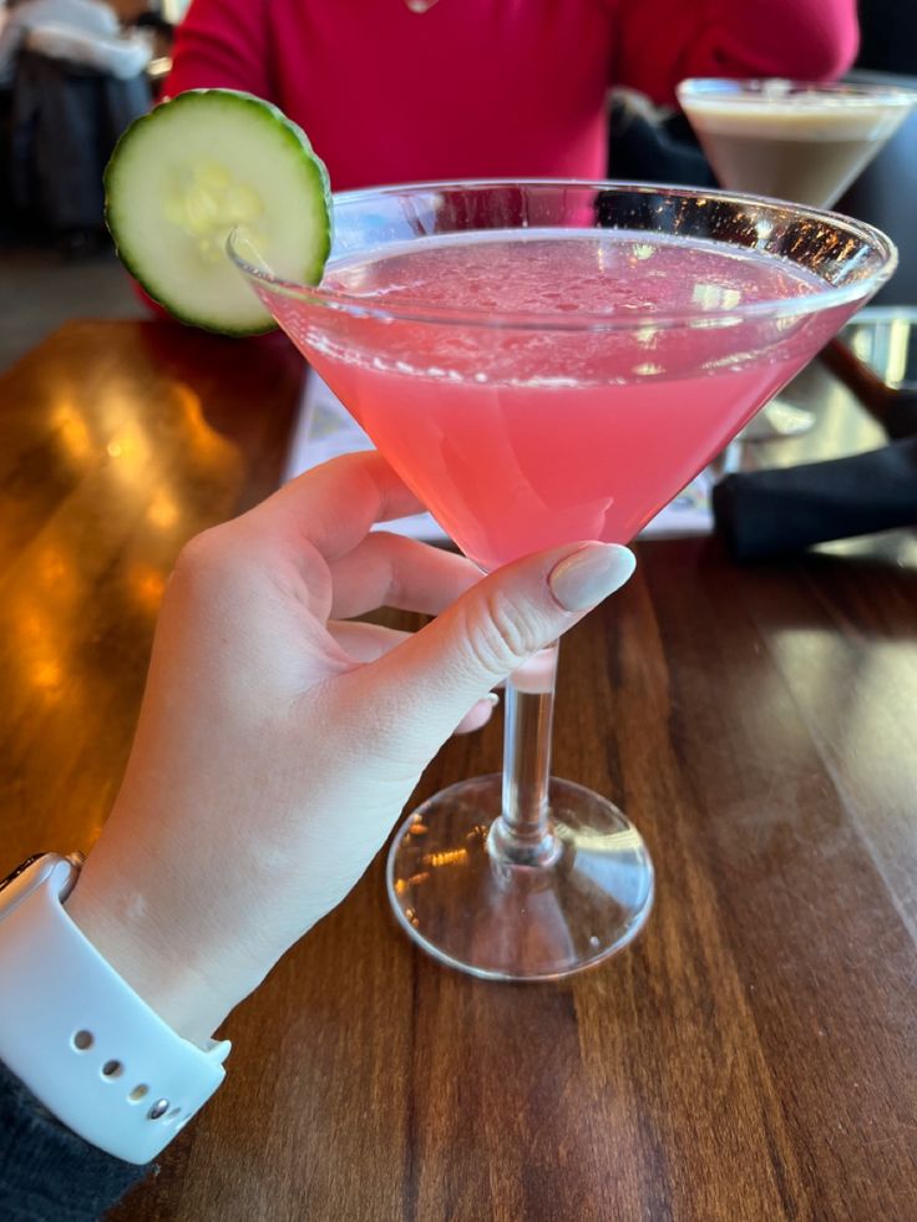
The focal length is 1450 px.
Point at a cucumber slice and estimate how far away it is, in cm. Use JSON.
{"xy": [217, 197], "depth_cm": 27.0}
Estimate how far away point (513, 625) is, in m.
0.23
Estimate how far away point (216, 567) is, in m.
0.25
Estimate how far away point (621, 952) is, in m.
0.27
